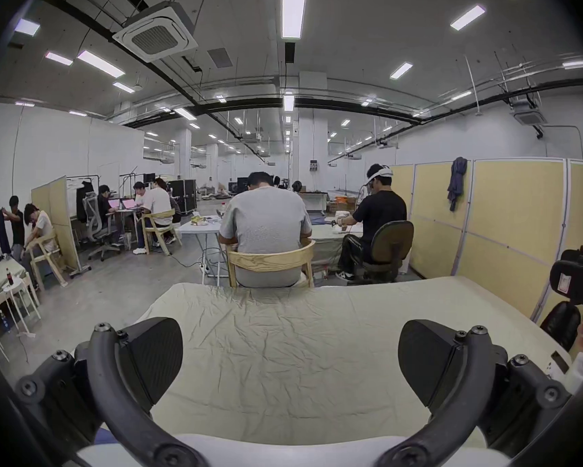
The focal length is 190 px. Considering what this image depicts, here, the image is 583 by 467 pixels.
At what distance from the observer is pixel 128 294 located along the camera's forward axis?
1529 millimetres

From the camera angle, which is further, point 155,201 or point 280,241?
point 155,201

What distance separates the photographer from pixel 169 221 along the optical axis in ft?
9.180

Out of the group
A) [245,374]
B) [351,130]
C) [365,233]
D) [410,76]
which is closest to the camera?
[245,374]

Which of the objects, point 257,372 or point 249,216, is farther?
point 249,216

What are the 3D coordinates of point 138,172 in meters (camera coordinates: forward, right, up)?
(4.665, -4.852, 1.853)

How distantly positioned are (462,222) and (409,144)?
8426mm

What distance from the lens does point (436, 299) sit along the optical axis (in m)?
0.838

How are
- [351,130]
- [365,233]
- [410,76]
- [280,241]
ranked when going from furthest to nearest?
[351,130] → [410,76] → [365,233] → [280,241]

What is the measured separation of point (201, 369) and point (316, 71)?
26.104 ft

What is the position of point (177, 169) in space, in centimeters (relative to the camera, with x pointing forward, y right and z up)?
(678.0, -467.8, 255.3)

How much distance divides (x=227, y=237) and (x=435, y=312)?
3.947ft

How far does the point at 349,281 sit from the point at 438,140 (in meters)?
7.606

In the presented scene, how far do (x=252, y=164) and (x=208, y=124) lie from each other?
8.555ft

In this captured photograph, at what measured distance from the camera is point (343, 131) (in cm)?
731.2

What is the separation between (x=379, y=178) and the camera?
1521mm

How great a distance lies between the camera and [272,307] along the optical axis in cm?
88.9

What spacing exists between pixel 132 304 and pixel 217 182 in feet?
22.758

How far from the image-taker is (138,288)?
1670mm

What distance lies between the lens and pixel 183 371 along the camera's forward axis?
0.475 metres

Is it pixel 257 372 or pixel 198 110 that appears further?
pixel 198 110

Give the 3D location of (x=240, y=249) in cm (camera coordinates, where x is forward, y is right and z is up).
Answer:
(103.3, -27.5, -8.6)

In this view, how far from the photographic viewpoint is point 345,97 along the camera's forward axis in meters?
5.518
